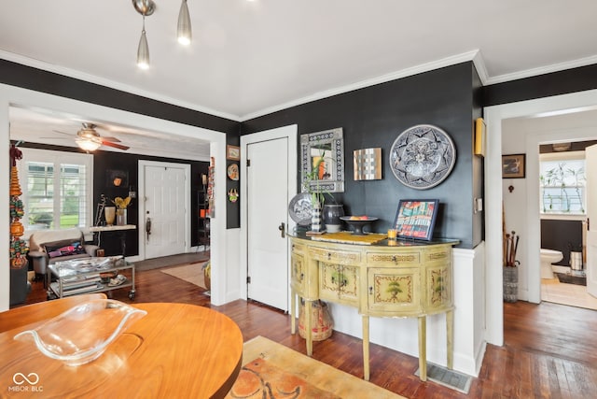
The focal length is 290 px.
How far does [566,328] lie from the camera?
284 centimetres

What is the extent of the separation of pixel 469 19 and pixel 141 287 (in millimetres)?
4868

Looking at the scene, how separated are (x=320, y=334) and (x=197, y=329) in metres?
1.83

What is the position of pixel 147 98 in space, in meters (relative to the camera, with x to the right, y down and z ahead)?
(-1.53, -1.02, 2.94)

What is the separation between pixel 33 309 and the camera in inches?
55.0

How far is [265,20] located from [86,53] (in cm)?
144

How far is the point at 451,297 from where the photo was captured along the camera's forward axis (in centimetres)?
218

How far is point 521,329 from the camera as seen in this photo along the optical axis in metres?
2.85

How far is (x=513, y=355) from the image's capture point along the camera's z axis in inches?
94.1

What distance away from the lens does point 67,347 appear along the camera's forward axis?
97cm

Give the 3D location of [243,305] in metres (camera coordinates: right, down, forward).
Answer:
(-0.68, 1.31, 3.59)

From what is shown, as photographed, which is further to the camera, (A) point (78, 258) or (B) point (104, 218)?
(B) point (104, 218)

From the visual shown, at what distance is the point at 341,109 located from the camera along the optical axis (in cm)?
289

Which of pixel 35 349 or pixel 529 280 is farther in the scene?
pixel 529 280

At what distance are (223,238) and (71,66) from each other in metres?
2.20

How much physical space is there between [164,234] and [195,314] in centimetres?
588

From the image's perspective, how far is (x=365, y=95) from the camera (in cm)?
273

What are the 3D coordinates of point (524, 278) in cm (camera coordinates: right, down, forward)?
(282, 99, 361)

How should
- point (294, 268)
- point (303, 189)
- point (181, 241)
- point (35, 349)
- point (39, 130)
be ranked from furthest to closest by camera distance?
1. point (181, 241)
2. point (39, 130)
3. point (303, 189)
4. point (294, 268)
5. point (35, 349)

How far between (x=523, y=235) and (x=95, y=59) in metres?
4.84

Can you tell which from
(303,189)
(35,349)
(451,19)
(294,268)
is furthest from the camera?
(303,189)

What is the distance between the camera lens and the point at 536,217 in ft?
11.5

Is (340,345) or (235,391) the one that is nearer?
(235,391)
